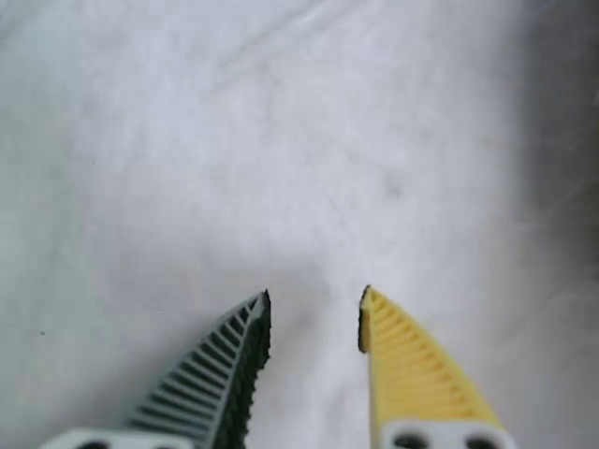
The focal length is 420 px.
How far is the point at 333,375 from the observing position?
147 millimetres

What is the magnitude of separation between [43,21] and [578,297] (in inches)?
8.88

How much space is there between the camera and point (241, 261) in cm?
15.2

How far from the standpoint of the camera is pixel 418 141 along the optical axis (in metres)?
0.161

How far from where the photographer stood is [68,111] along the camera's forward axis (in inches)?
6.21

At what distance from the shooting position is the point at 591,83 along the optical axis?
16.3cm

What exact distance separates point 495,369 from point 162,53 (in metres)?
0.168

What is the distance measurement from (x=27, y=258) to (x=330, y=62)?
13.3 cm

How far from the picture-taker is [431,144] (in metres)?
0.160

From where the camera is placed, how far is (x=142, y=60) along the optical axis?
0.529 ft

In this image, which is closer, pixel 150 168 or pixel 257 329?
pixel 257 329

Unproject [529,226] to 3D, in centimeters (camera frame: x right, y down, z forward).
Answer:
(8.4, 0.0, 15.6)

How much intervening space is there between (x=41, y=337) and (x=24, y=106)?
85mm

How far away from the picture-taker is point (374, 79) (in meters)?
0.164

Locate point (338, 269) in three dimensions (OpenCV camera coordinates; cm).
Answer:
(1.4, 1.6, 15.3)

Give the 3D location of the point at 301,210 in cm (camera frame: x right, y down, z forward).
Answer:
(0.0, -0.6, 15.6)

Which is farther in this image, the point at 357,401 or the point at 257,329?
the point at 357,401

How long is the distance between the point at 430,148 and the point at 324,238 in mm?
53

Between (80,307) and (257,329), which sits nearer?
(257,329)

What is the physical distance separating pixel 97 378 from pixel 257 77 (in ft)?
0.401

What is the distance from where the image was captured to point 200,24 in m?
0.164
